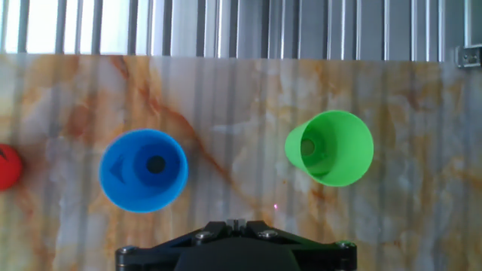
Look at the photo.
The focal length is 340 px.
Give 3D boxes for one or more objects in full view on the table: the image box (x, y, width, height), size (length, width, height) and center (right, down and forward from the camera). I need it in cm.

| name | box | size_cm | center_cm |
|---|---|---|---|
| blue cup | [99, 129, 89, 84] | [7.6, 7.5, 8.6] | [-9.5, 3.5, 35.7] |
| green cup | [285, 111, 89, 76] | [7.6, 7.4, 8.8] | [8.9, 1.5, 38.1] |

